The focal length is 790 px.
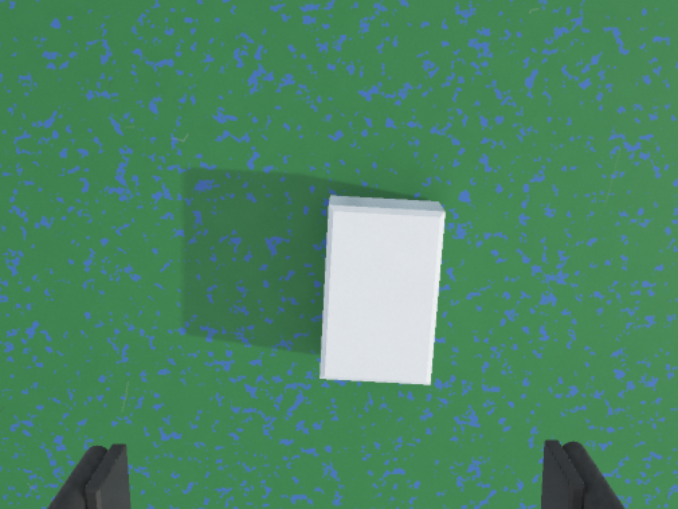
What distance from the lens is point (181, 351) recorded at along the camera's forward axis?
9.35 inches

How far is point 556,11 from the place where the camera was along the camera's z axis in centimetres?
21.4

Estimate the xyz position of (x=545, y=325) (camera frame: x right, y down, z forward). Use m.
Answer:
(0.061, 0.021, 0.234)

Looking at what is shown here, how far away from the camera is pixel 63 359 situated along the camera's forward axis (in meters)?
0.239

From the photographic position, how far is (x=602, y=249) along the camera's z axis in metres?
0.228

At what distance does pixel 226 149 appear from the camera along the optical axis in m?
0.224

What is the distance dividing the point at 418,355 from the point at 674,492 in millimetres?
100

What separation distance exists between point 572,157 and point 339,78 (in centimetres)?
6.9

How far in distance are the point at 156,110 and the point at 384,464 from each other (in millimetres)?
126

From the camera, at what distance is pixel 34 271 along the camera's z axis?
0.764 feet

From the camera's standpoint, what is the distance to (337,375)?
218 millimetres

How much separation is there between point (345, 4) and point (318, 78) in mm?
21

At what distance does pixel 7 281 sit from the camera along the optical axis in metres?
0.234

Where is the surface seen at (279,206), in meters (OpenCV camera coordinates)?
(-0.017, -0.014, 0.227)
